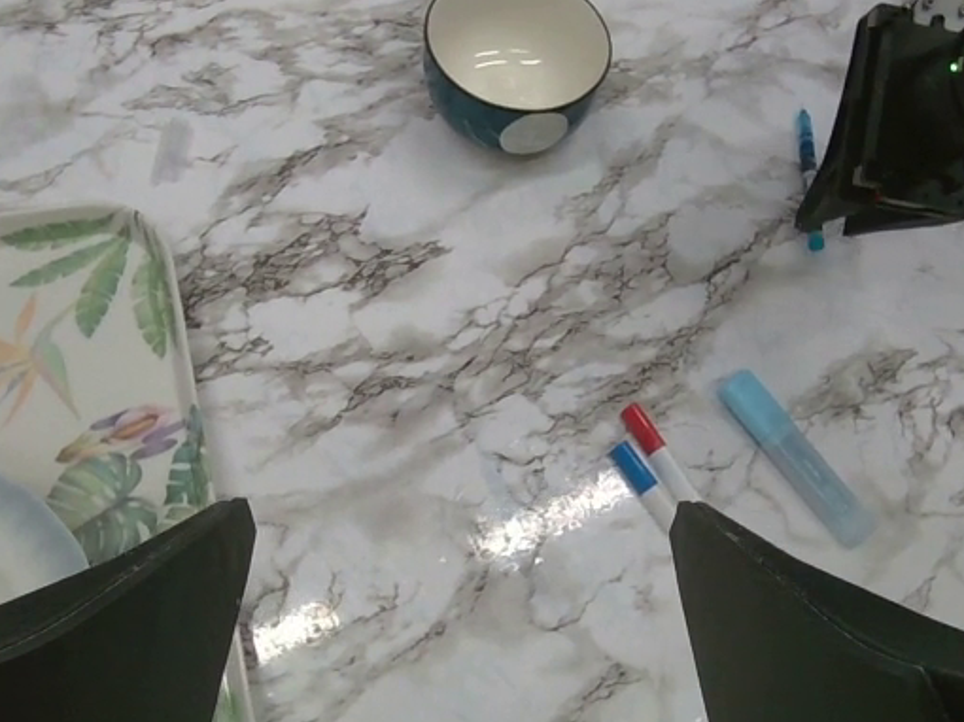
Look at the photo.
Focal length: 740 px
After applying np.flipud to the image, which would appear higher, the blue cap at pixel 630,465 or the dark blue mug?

the blue cap

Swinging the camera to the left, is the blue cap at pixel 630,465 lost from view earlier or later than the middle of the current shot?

earlier

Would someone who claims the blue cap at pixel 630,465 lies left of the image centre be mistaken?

yes

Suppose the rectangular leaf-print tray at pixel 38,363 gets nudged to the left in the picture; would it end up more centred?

no

